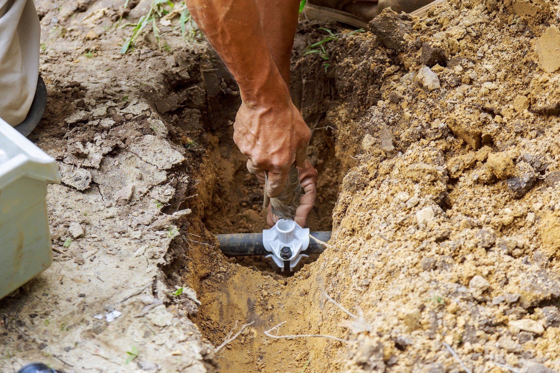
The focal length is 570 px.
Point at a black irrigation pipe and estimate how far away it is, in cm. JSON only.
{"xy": [257, 246], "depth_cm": 84.6}
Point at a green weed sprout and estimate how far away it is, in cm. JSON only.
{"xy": [321, 45], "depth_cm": 95.5}
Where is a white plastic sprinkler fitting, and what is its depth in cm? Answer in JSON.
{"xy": [286, 242], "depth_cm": 83.5}
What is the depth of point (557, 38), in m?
0.645
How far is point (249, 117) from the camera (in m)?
0.678
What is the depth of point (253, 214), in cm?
100.4
